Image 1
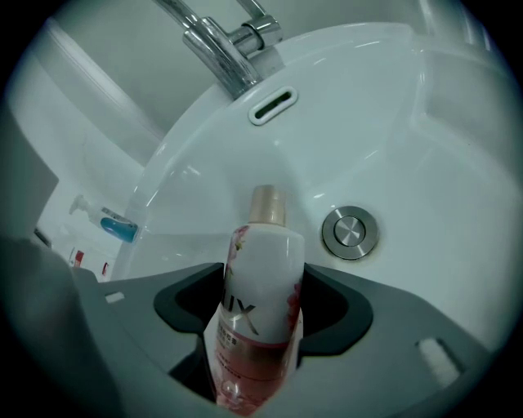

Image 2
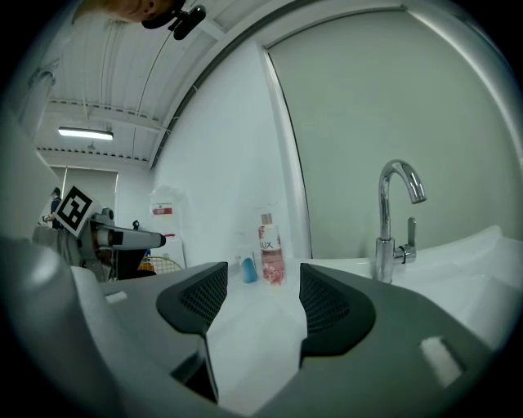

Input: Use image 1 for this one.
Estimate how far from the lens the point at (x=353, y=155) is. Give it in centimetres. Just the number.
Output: 12.6
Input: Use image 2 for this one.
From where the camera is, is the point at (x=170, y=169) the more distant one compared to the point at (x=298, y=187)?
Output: Yes.
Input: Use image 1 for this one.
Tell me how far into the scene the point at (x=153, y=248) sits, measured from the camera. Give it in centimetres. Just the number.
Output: 18.2
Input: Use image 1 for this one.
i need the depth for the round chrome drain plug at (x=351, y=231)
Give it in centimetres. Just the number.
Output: 11.9
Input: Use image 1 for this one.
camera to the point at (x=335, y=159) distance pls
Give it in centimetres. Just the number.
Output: 13.0
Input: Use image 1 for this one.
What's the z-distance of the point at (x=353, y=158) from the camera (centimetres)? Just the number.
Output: 12.7
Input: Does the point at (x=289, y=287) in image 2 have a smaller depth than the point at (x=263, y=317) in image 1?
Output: No.
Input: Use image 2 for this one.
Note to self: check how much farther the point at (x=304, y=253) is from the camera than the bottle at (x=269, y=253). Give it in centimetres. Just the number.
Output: 12.2
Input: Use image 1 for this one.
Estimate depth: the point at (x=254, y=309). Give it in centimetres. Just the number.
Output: 6.5
